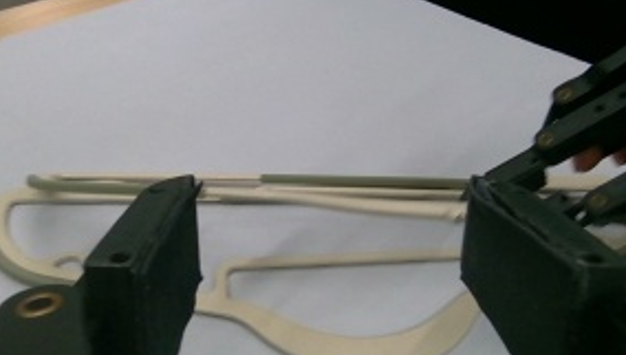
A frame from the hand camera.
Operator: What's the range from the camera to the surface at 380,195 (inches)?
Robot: about 12.4 inches
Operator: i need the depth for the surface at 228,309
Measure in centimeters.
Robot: about 23.9 centimeters
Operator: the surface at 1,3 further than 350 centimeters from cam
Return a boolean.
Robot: false
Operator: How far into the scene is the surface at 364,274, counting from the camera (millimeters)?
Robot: about 270 millimeters
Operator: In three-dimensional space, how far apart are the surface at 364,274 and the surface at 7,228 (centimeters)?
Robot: about 20.4 centimeters
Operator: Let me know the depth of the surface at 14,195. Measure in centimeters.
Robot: about 27.5 centimeters
